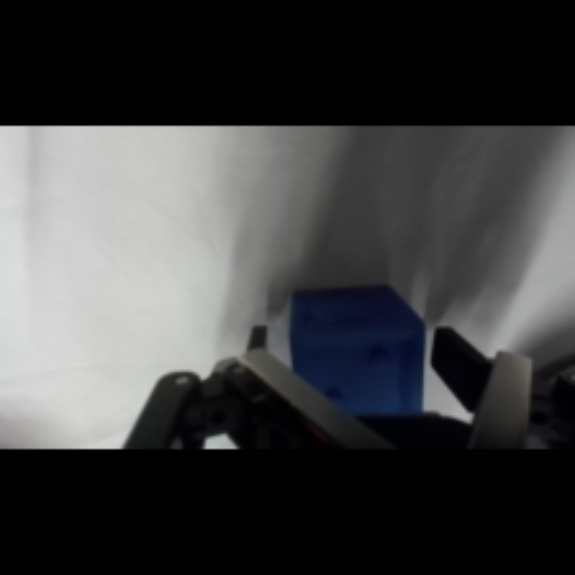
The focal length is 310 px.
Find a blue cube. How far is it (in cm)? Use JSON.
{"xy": [363, 347], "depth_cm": 13.0}
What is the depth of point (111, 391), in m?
0.20
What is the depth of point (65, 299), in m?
0.18
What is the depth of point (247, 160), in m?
0.16
